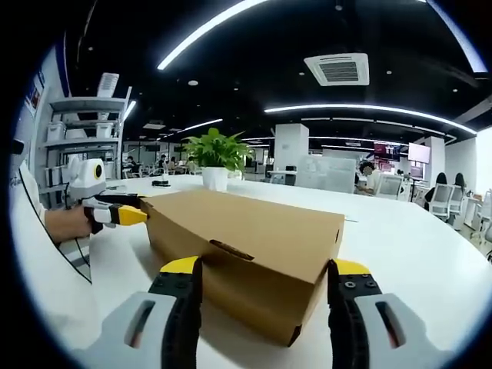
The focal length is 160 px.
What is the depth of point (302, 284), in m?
0.073
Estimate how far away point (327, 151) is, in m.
5.433
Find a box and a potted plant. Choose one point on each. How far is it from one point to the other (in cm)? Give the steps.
Box: pixel (267, 251), depth ≈ 10.1 cm
Potted plant: pixel (217, 153), depth ≈ 78.0 cm
Gap across the image ≈ 29.8 cm
Depth gap = 78.0 − 10.1 = 67.9 cm
Straight-line distance = √(gap across the image² + depth gap²) = √(29.8² + 67.9²) = 74.2 cm
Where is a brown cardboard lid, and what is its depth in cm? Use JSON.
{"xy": [289, 240], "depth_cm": 11.8}
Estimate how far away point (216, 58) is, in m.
2.047
